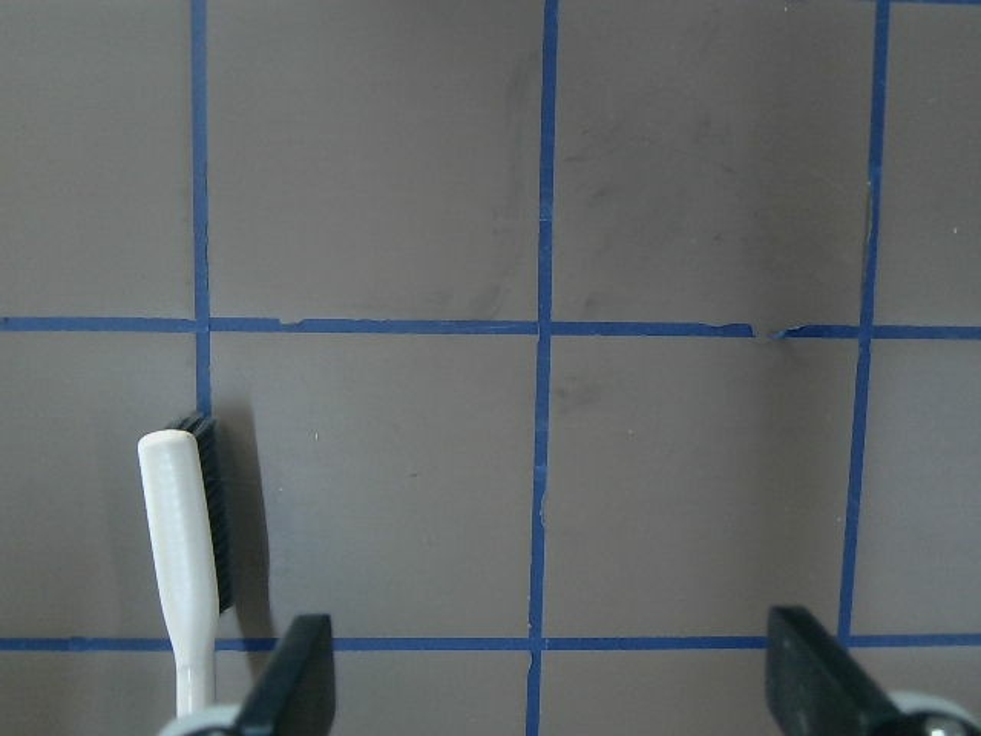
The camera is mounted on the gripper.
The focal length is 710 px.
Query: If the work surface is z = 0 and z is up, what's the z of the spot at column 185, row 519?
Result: The spot at column 185, row 519 is 5.6 cm above the work surface.
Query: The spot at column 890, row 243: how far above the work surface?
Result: Relative to the work surface, the height of the spot at column 890, row 243 is 0.0 cm.
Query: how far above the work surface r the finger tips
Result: The fingertips are 35.5 cm off the work surface.
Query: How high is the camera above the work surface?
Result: The camera is 50.8 cm above the work surface.
